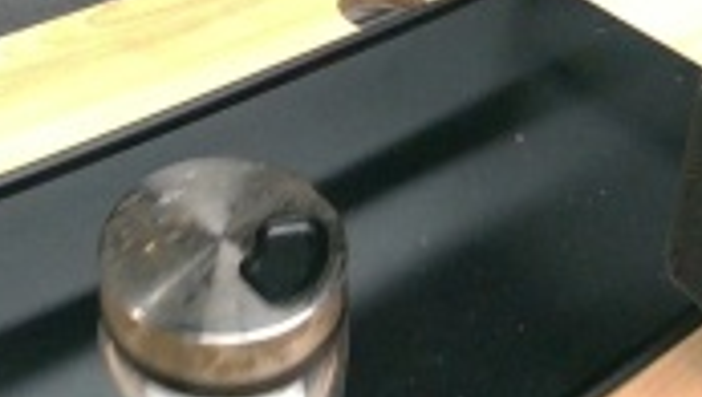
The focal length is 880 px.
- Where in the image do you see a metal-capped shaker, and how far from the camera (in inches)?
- (225, 370), 6.2 inches
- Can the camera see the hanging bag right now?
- no
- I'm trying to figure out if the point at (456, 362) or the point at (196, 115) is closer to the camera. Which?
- The point at (456, 362) is nearer the lens.
